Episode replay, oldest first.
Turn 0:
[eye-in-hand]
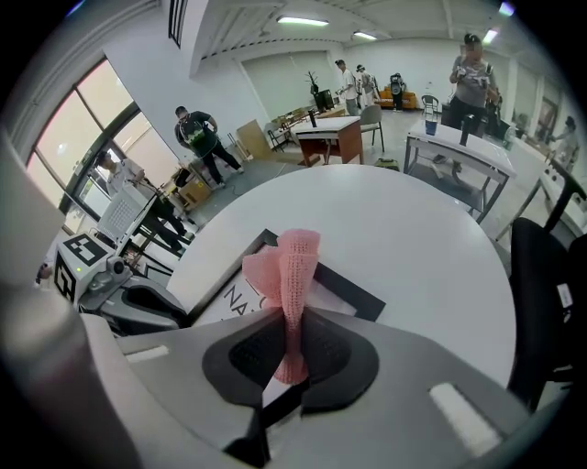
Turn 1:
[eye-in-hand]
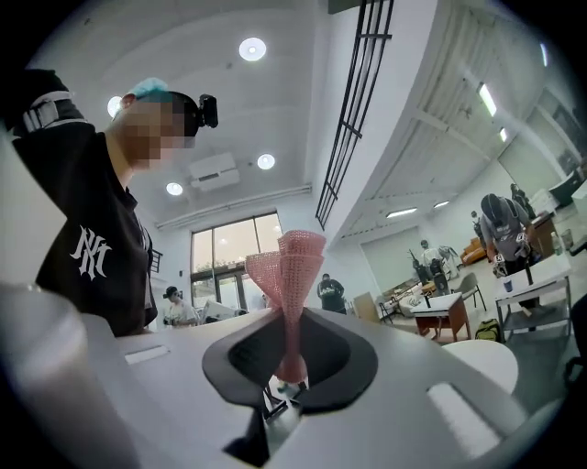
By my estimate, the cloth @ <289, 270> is 9.7 centimeters from the camera.
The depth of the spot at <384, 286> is 380.2 centimeters.
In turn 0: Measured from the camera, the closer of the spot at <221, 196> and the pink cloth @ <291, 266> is the pink cloth @ <291, 266>.
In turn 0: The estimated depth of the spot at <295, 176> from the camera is 26.2 centimeters.
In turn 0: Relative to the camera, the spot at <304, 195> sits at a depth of 21.7 centimeters.
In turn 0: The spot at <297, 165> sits 178.5 centimeters from the camera.
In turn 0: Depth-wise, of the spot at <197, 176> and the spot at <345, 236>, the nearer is the spot at <345, 236>.
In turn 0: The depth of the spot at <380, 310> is 9.3 centimeters.
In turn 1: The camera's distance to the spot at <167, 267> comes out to 370.3 centimeters.
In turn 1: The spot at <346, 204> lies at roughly 258.4 centimeters from the camera.
